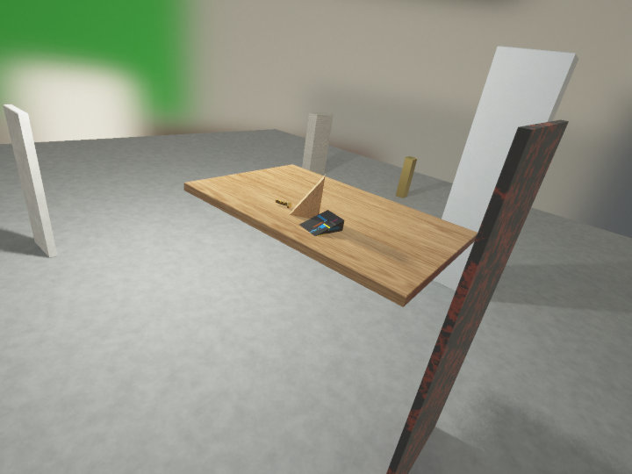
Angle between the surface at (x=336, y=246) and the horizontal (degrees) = 0
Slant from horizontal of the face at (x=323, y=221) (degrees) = 19
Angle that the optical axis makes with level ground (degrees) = 26
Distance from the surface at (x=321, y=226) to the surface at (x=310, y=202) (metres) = 0.095
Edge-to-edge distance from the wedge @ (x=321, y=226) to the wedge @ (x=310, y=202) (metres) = 0.009
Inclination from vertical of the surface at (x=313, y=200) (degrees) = 0
